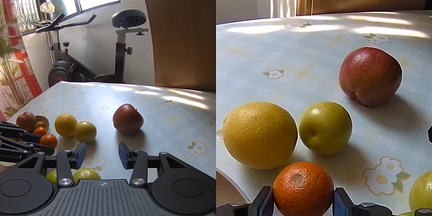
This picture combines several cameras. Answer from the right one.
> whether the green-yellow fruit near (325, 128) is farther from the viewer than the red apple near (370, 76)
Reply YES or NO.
NO
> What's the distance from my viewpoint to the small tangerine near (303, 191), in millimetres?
138 millimetres
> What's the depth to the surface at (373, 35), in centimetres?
43.1 centimetres
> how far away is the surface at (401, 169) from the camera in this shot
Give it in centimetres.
23.9 centimetres
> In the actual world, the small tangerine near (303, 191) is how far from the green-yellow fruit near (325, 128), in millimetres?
84 millimetres
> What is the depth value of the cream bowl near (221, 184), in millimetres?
180 millimetres
